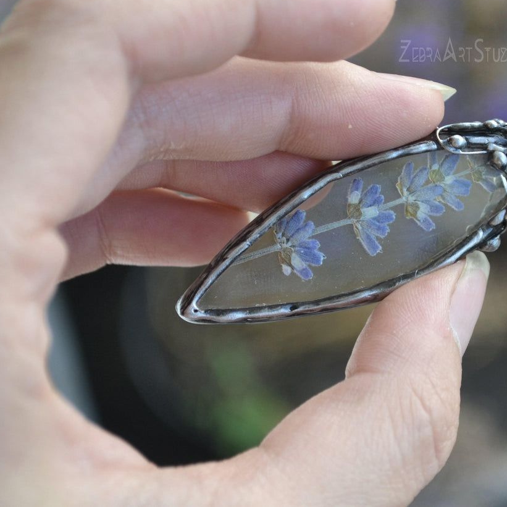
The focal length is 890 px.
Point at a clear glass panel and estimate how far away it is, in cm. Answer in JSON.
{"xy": [364, 230], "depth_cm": 13.5}
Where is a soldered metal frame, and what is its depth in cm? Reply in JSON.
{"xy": [473, 136], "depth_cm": 13.3}
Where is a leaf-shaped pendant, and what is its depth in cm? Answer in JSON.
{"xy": [391, 218], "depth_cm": 13.5}
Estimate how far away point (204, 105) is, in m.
0.133
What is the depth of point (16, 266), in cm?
9.7
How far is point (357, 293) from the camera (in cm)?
13.6
